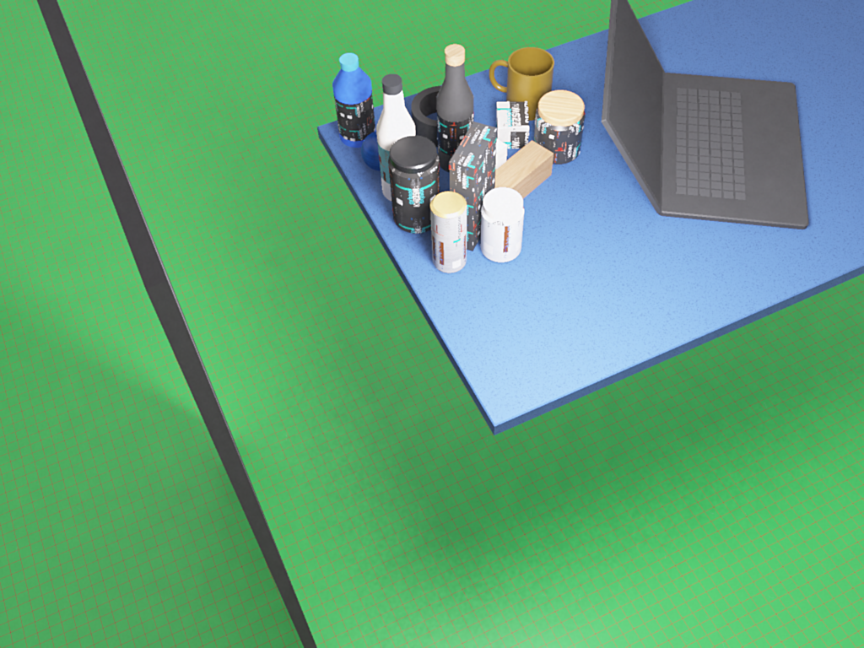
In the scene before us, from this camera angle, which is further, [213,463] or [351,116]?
[213,463]

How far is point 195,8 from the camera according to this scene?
3.352m

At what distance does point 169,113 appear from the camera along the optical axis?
303.3 centimetres

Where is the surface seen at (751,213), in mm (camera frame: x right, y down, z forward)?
(513, -177, 1521)

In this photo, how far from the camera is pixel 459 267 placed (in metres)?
1.475

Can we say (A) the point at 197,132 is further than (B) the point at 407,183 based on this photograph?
Yes

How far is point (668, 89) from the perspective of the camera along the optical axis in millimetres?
1701

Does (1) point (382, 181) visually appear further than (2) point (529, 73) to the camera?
No

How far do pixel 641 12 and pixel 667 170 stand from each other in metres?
1.906

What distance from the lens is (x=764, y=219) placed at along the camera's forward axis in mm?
1513

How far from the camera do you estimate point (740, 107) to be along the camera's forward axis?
1667 millimetres

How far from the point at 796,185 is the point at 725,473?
0.901m

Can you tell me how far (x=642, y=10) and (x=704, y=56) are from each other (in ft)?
5.356

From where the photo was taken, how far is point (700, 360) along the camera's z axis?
2425mm

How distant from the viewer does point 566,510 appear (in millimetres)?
2193

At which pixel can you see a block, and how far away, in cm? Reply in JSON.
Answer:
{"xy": [525, 170], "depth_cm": 153.9}

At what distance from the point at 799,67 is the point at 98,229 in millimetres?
1938

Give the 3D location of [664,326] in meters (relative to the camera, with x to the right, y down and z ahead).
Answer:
(0.346, 0.003, 1.411)
